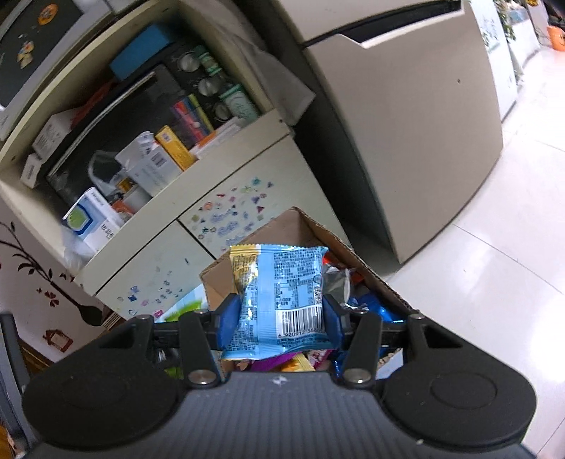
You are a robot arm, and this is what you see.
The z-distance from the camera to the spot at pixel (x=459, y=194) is 0.572 meters.
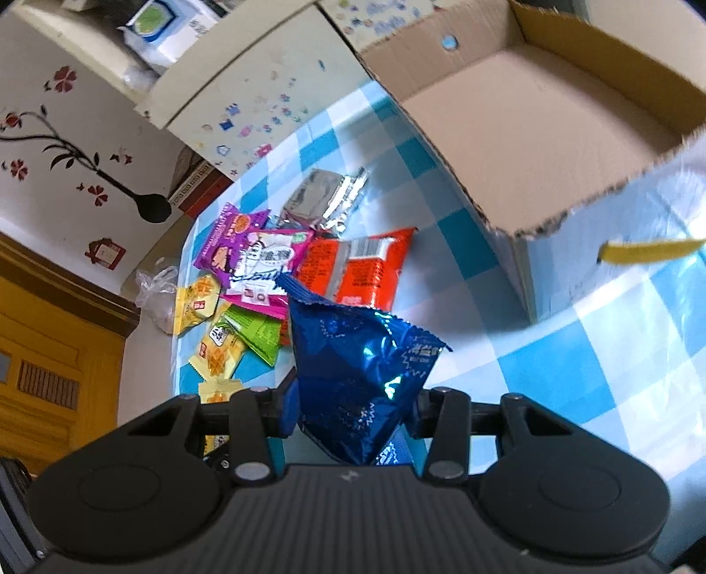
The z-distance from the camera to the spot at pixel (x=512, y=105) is 0.225 meters.
